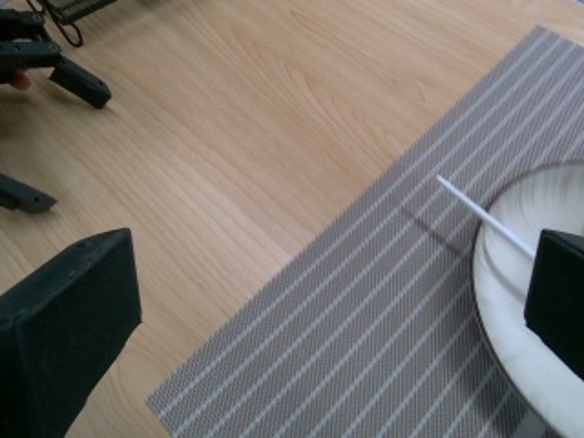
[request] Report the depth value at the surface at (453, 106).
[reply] 31.5 cm
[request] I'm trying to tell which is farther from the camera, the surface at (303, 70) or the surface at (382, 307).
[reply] the surface at (303, 70)
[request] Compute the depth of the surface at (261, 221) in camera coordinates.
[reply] 26.5 cm
